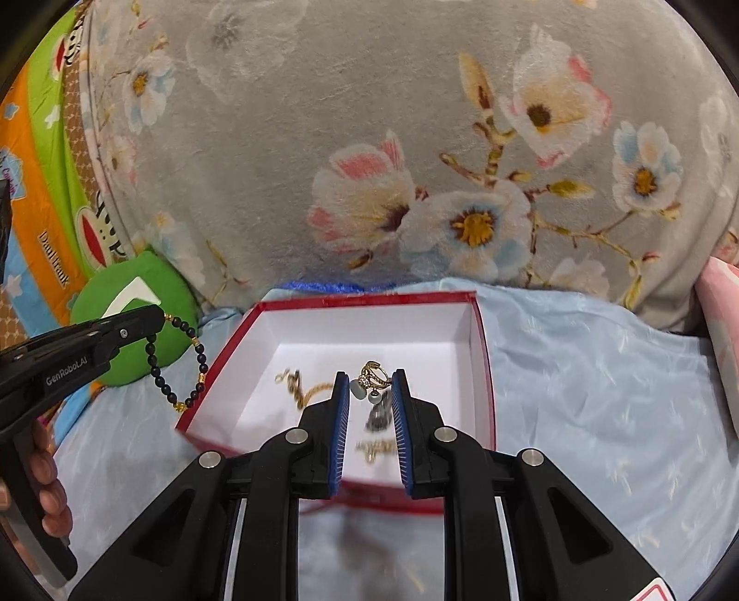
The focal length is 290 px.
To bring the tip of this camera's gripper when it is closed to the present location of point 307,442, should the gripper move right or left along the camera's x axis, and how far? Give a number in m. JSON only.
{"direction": "left", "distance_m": 0.020}

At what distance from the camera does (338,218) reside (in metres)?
0.428

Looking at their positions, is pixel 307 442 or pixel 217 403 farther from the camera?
pixel 217 403

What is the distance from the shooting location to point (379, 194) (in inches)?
15.32

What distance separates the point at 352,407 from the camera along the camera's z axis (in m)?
0.349

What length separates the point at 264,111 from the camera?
0.313m

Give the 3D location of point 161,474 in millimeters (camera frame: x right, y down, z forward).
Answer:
(-296, 231, 273)

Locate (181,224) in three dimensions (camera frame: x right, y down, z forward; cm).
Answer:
(-38.0, -17.3, 46.3)

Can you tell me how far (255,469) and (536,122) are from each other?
16.68 inches

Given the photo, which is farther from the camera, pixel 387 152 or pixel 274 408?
pixel 274 408

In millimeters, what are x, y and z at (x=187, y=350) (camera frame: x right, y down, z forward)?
(-387, 83, 511)

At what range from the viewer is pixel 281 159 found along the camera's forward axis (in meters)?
0.367

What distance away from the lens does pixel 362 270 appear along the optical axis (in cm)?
49.7

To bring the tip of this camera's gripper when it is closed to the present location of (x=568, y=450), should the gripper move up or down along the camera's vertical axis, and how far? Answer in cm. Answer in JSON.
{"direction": "down", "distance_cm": 12.3}

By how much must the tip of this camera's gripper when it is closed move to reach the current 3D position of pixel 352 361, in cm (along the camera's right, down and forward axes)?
(-2.8, 3.8, 28.5)

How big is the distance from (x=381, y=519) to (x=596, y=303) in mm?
467

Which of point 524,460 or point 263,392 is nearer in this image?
point 524,460

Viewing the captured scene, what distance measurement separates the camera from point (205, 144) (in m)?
0.353

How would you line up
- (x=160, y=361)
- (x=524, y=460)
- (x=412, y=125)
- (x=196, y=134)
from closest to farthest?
(x=524, y=460) < (x=412, y=125) < (x=196, y=134) < (x=160, y=361)

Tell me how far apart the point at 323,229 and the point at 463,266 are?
235mm

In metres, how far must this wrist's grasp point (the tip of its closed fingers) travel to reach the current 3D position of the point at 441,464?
0.062

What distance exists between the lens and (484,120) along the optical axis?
0.281 meters

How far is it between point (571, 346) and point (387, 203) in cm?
33.7

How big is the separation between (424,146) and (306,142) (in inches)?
6.36

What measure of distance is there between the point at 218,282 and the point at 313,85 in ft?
1.461

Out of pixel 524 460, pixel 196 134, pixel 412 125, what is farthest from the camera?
pixel 196 134

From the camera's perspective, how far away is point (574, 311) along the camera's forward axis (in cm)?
38.6
